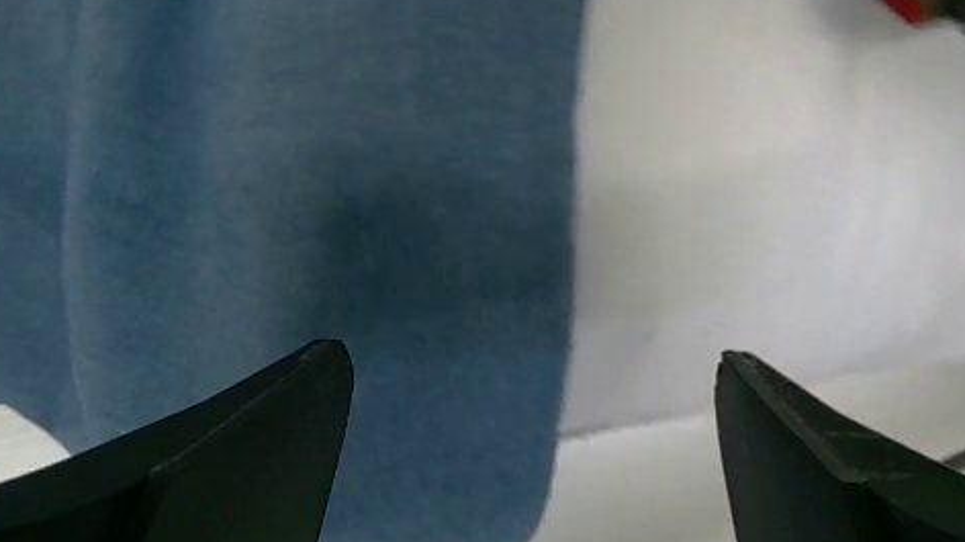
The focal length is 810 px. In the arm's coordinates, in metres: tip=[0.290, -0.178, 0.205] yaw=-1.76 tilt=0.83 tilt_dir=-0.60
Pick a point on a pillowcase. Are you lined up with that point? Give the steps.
Pillowcase: pixel (297, 82)
Spot straight below the gripper: (457, 318)
Error right in the picture ~ -0.034 m
Error up in the picture ~ 0.054 m
Picture right, in the arm's axes = (cos(yaw), sin(yaw)) = (cos(-1.76), sin(-1.76)) = (-0.188, -0.982)
Picture up, in the arm's axes = (-sin(yaw), cos(yaw)) = (0.982, -0.188)
Move = error right * picture right + error up * picture up = -0.034 * (-0.188, -0.982) + 0.054 * (0.982, -0.188) = (0.059, 0.023) m
Target = tip + move = (0.290, -0.178) + (0.059, 0.023) = (0.349, -0.155) m
Distance to move = sqrt(0.059**2 + 0.023**2) = 0.063 m
Lined up (within 0.02 m)? 0.063 >= 0.02, so no
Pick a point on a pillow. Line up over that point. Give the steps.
Pillow: pixel (826, 228)
Spot straight below the gripper: (457, 318)
Error right in the picture ~ 0.093 m
Error up in the picture ~ 0.021 m
Picture right, in the arm's axes = (cos(yaw), sin(yaw)) = (cos(-1.76), sin(-1.76)) = (-0.188, -0.982)
Picture up, in the arm's axes = (-sin(yaw), cos(yaw)) = (0.982, -0.188)
Move = error right * picture right + error up * picture up = 0.093 * (-0.188, -0.982) + 0.021 * (0.982, -0.188) = (0.003, -0.095) m
Target = tip + move = (0.290, -0.178) + (0.003, -0.095) = (0.293, -0.273) m
Distance to move = sqrt(0.003**2 + (-0.095)**2) = 0.095 m
Already lined up (within 0.02 m)? 0.095 >= 0.02, so no
